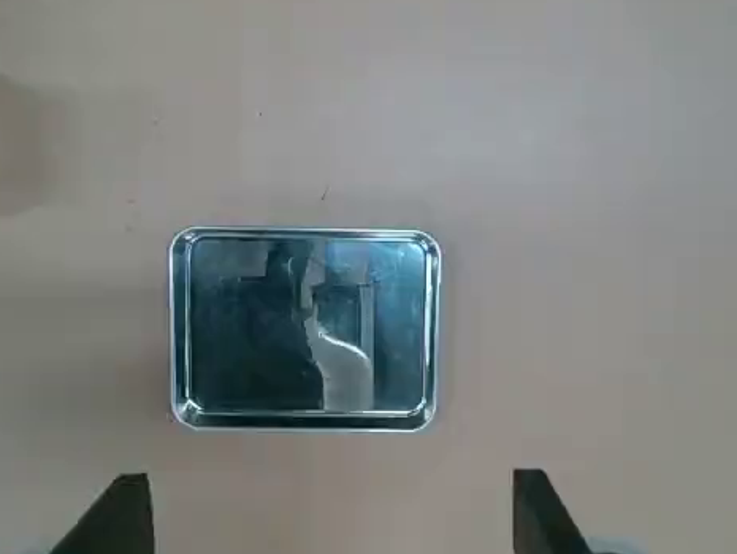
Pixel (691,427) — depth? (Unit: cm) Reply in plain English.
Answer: In this image, the depth of pixel (691,427) is roughly 64.2 cm.
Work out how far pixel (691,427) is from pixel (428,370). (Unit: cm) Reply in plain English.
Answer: The distance of pixel (691,427) from pixel (428,370) is about 28.5 cm.
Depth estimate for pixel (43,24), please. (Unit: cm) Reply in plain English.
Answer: Along the camera's viewing axis, pixel (43,24) is 58.2 cm out.
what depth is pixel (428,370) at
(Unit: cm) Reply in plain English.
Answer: The estimated depth of pixel (428,370) from the camera is 62.7 cm.
